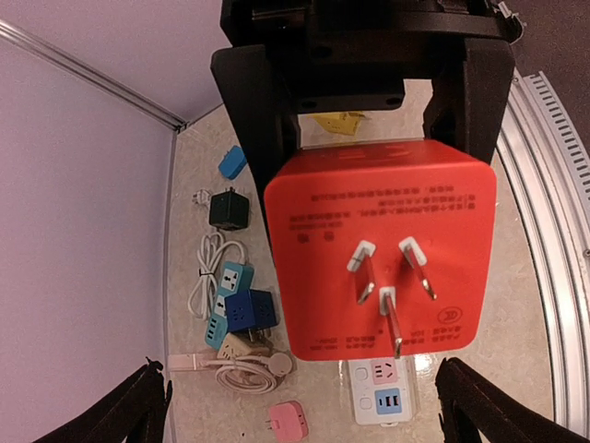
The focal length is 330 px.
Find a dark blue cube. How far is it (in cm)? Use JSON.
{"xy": [249, 308], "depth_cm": 48.3}
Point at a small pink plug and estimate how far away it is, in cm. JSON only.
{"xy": [288, 419], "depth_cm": 44.0}
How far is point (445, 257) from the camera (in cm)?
7.8
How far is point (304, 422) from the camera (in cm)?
43.8
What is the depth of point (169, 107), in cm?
86.6
